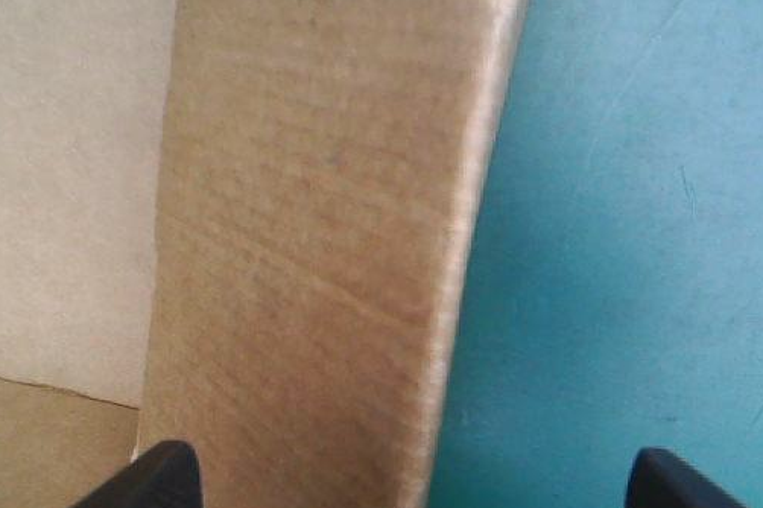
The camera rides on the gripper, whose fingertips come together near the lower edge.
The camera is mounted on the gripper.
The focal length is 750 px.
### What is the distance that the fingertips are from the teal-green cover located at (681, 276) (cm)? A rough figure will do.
It measures 12 cm.

